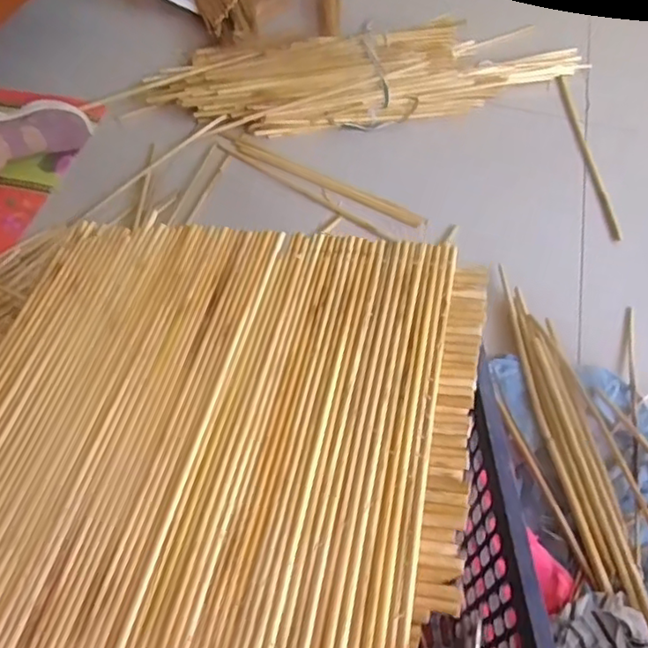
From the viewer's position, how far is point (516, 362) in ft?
3.087

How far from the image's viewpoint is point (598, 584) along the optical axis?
2.391ft

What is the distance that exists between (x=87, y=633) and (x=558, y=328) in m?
0.846

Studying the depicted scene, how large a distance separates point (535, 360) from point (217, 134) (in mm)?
767

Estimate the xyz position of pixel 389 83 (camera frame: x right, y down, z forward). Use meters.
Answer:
(0.136, -0.500, 1.261)

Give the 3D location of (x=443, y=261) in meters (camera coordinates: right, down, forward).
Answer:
(0.119, -0.062, 0.604)

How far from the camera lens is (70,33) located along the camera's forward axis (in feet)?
6.103

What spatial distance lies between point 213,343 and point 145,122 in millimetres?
848

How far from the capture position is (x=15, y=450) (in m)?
0.536

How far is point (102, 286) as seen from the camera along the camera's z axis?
0.641 meters

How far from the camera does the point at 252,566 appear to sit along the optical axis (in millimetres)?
450

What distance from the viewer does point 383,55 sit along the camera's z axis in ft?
4.222

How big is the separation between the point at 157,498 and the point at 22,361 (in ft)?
0.702

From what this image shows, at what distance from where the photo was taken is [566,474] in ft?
2.692

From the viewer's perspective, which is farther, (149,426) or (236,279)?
(236,279)

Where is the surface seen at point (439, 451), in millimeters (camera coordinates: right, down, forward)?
(94, 104, 494)

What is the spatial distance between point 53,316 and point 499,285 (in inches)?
27.73

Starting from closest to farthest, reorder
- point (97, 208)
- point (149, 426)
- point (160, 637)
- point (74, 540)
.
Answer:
point (160, 637)
point (74, 540)
point (149, 426)
point (97, 208)

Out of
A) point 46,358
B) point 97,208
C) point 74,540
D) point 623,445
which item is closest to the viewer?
point 74,540

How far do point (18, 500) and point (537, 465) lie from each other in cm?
64.2

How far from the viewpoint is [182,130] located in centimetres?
124.7

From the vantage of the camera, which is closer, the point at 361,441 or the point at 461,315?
the point at 361,441

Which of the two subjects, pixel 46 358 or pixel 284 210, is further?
pixel 284 210
